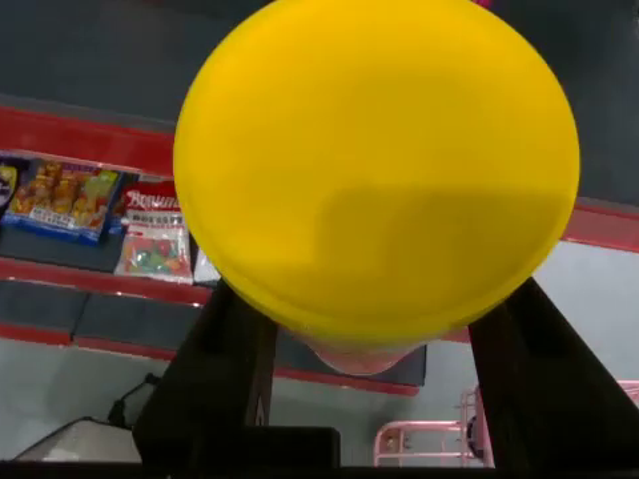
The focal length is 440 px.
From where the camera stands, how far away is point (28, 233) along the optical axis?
0.77m

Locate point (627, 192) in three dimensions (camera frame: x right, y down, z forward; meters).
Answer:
(0.272, -0.042, 0.385)

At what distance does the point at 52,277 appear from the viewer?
0.78m

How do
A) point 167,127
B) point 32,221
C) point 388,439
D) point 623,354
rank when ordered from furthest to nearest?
point 623,354 > point 388,439 > point 32,221 > point 167,127

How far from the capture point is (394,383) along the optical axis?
3.554 ft

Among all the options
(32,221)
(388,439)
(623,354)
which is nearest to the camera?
(32,221)

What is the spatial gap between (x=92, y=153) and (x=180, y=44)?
130 mm

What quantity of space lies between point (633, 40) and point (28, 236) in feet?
2.98

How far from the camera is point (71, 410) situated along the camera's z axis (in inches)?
44.87

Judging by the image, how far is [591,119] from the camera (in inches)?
16.56

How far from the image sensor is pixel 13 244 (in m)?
0.77

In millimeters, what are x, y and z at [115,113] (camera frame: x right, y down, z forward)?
(-167, -103, 374)

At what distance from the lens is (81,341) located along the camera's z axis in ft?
3.71

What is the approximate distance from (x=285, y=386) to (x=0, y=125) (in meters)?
0.94

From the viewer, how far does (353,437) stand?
1130 millimetres

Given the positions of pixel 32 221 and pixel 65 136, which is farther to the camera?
pixel 32 221

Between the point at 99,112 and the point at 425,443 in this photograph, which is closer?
the point at 99,112

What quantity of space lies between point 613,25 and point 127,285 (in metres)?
0.78

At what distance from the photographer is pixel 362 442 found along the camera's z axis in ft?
3.70

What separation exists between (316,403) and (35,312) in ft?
2.43

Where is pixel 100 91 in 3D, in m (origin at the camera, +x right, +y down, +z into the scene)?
(-0.185, -0.126, 0.386)

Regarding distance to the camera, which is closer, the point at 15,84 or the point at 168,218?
the point at 15,84

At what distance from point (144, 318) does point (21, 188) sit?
0.47m
